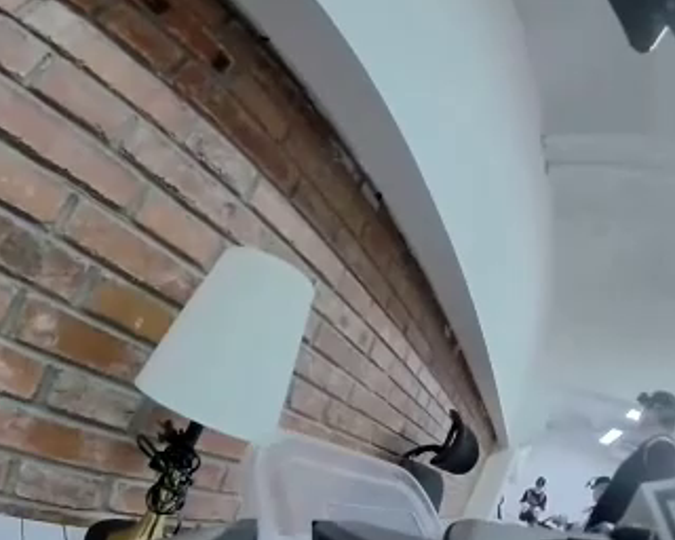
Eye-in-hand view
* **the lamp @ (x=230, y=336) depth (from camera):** 26.8 centimeters
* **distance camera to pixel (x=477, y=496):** 215.3 centimeters
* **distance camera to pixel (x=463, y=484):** 179.1 centimeters
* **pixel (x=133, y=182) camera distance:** 33.5 centimeters
